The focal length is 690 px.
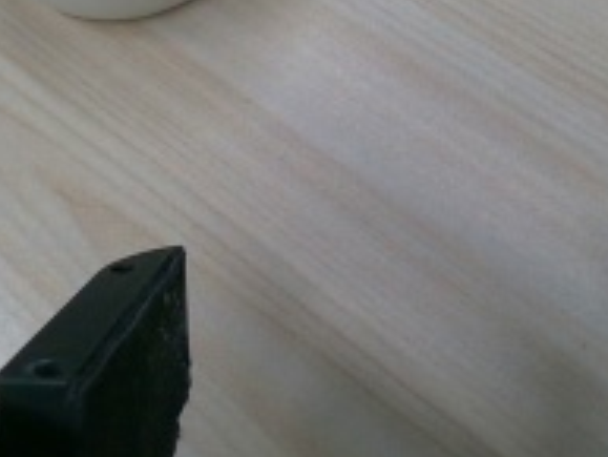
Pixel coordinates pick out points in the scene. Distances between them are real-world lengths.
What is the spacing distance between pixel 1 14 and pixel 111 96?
3.6 centimetres

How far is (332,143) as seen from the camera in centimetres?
13.9

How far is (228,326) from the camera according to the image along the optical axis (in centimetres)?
13.0

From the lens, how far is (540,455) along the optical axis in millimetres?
116

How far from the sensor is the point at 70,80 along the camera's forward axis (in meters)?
0.152

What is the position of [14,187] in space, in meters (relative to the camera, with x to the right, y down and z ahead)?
(-0.060, -0.008, 0.146)

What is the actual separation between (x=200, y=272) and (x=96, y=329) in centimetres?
5.9

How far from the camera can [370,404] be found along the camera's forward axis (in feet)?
0.401

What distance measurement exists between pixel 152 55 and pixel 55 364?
97mm

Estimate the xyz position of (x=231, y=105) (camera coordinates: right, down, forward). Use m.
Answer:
(-0.015, -0.026, 0.145)

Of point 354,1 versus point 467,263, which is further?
point 354,1

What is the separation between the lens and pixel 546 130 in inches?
5.27

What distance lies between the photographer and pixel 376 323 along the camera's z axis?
127 millimetres

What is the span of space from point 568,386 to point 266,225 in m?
0.064

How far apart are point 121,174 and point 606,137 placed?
0.321 feet

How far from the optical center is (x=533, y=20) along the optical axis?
14.2cm

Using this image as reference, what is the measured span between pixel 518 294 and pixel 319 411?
0.042 metres

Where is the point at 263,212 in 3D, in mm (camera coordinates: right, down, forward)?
(-8, -3, 136)

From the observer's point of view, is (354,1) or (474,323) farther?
(354,1)

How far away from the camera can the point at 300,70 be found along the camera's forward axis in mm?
145
